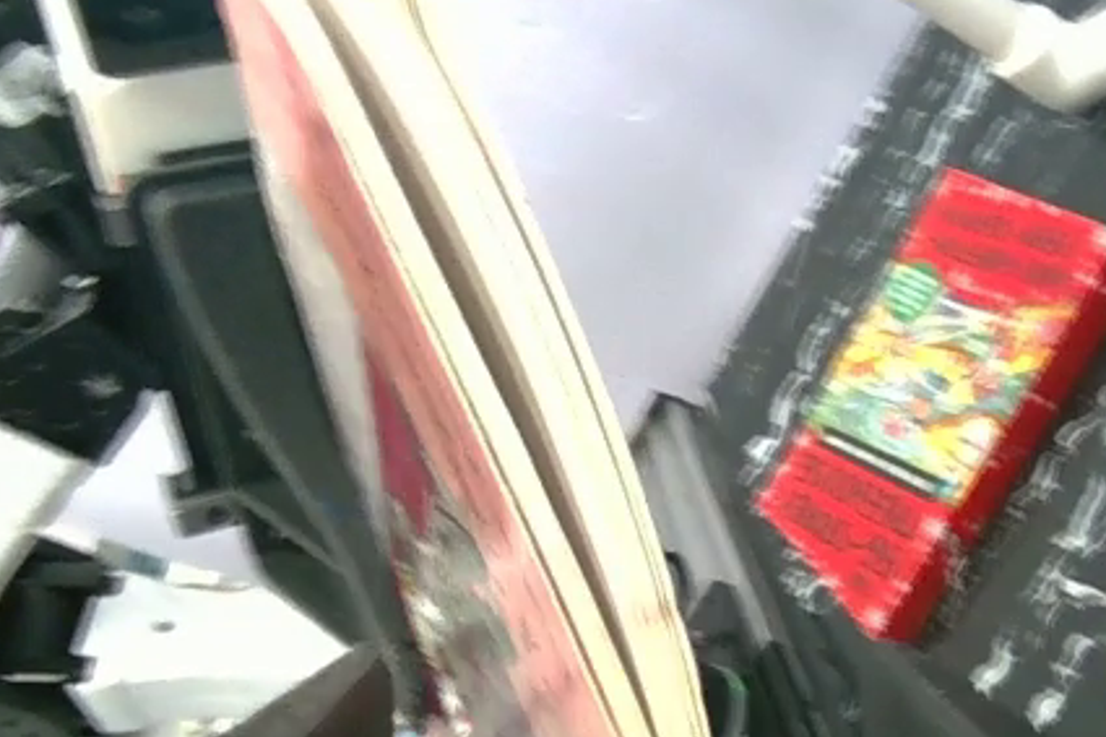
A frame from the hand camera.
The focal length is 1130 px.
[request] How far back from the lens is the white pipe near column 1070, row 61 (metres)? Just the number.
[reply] 0.491
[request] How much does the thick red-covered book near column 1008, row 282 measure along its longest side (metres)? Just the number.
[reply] 0.197
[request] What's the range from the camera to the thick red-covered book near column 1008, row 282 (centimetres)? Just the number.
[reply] 49.3
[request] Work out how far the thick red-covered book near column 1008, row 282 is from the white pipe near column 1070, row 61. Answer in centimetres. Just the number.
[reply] 10.0
